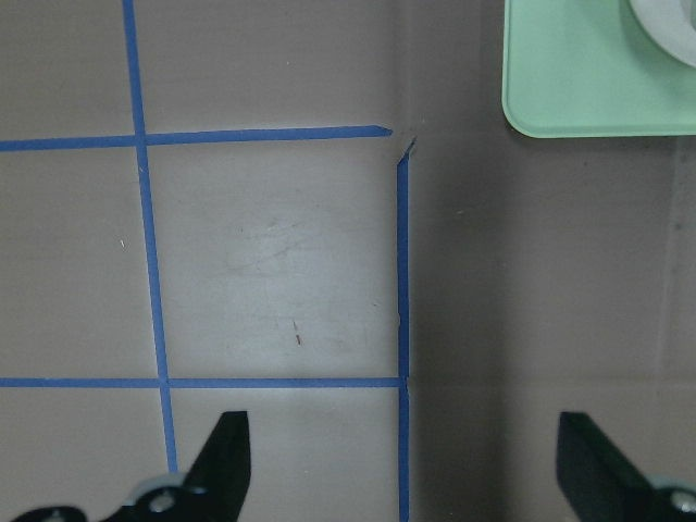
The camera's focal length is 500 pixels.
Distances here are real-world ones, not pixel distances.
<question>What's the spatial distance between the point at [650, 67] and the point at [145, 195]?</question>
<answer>0.463 m.</answer>
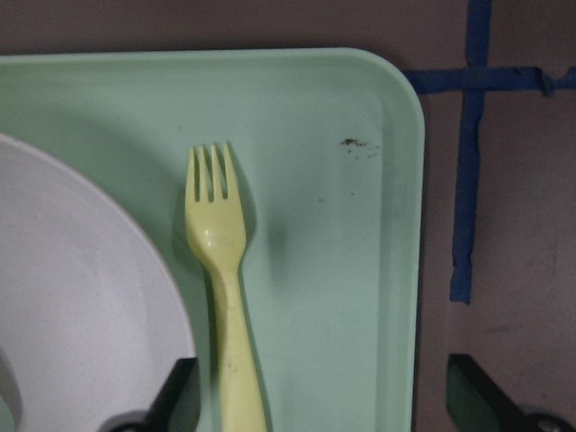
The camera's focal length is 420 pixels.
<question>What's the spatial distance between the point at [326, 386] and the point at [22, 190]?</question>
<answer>0.167 m.</answer>
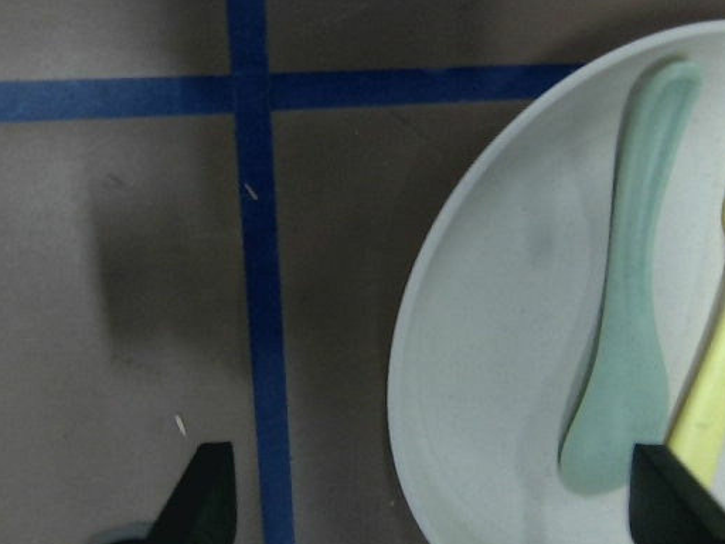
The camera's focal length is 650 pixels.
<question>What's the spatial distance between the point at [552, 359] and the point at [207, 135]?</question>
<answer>0.130 m.</answer>
